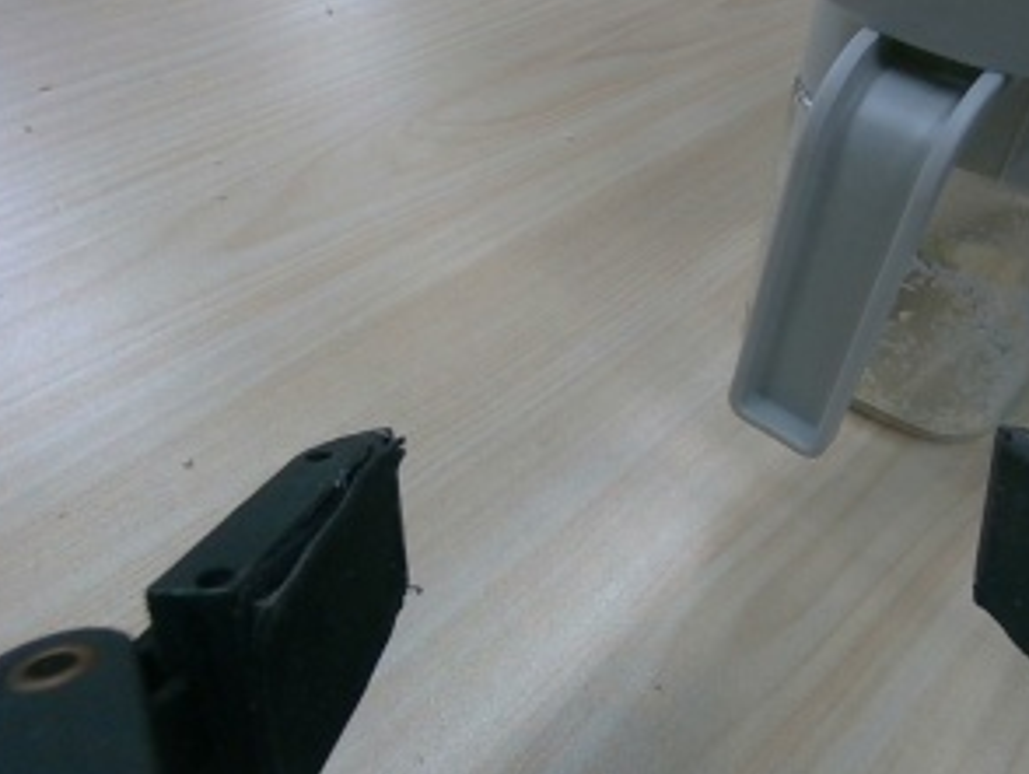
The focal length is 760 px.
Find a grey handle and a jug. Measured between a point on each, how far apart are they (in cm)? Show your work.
Grey handle: pixel (897, 106), depth ≈ 11.2 cm
Jug: pixel (957, 145), depth ≈ 10.8 cm
Gap in the image plane ≈ 1.0 cm
Depth gap = 11.2 - 10.8 = 0.4 cm
Straight-line distance = sqrt(gap in the image plane^2 + depth gap^2) = sqrt(1.0^2 + 0.4^2) = 1.1 cm
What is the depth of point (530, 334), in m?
0.19
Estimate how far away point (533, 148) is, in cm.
25.3
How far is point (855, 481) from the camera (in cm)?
17.1
